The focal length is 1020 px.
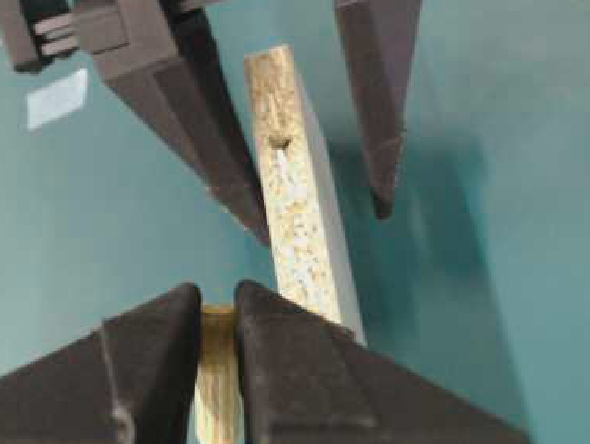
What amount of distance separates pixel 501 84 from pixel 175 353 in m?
0.258

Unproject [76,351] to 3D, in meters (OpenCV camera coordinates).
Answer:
(-0.025, 0.015, 0.117)

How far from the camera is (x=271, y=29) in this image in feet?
1.304

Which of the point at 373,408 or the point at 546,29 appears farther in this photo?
the point at 546,29

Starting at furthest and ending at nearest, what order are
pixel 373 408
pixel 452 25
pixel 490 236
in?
1. pixel 452 25
2. pixel 490 236
3. pixel 373 408

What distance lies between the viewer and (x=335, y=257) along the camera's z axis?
11.81 inches

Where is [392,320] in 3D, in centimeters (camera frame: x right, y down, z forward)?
(3.1, 3.1, 32.4)

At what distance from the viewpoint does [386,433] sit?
0.299 ft

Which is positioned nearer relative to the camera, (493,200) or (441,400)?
(441,400)

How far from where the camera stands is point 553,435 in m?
0.295

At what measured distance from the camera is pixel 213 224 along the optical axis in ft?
1.171

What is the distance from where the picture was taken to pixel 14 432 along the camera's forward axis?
92 millimetres

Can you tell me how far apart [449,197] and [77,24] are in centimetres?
14.0

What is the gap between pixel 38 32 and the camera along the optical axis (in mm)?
270

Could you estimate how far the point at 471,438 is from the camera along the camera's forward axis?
8.9 centimetres

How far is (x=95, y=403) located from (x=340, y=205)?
253 millimetres

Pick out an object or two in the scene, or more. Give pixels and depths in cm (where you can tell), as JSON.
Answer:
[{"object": "wooden board", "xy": [295, 208], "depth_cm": 29.3}, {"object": "rod", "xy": [216, 395]}]

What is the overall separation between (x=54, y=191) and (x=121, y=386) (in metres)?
0.285
